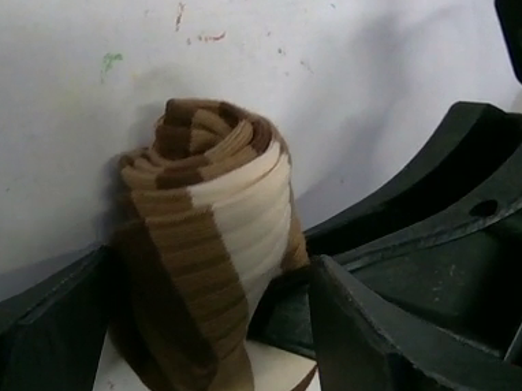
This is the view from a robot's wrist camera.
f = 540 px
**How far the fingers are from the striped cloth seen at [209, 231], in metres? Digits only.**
0.017

